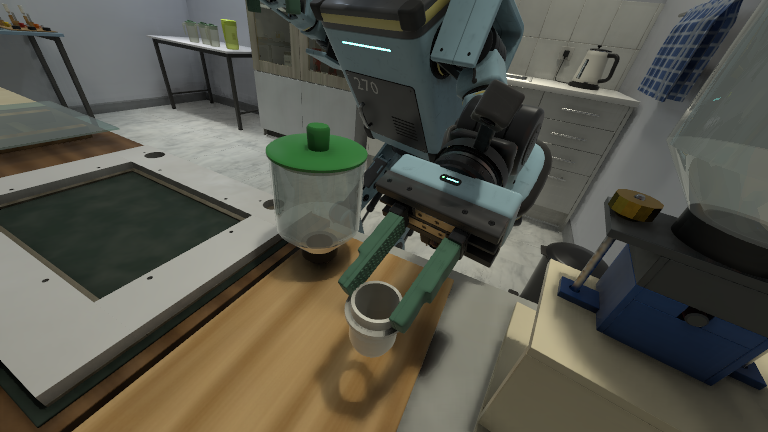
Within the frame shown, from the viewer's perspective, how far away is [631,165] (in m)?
1.368

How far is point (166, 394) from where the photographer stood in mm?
242

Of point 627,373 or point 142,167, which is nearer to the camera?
point 627,373

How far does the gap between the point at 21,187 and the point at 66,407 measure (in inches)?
16.86

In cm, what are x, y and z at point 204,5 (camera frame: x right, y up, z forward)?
(-207.8, 243.7, 320.5)

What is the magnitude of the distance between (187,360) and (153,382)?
0.027m

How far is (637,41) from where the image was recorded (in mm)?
1824

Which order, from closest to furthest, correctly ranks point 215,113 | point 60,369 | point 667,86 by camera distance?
1. point 60,369
2. point 667,86
3. point 215,113

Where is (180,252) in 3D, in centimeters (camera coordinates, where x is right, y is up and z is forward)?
(-28.6, -5.1, 38.9)

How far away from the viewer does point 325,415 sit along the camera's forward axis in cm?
24.2

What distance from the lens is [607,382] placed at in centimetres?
17.0

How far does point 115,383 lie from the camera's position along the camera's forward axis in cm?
25.1

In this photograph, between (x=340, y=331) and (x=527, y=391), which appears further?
(x=340, y=331)

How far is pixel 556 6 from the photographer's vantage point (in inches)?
75.54

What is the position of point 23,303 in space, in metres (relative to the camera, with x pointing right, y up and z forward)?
(-0.366, -0.089, 0.281)

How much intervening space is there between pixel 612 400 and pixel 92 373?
16.17 inches

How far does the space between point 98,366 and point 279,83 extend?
2.781m

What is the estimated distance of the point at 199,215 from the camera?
0.464 m

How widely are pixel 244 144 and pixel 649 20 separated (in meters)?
3.237

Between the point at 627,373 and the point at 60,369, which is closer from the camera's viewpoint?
the point at 627,373

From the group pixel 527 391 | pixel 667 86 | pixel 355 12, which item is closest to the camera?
pixel 527 391

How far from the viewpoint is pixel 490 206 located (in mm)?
208

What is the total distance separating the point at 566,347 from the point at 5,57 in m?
4.155
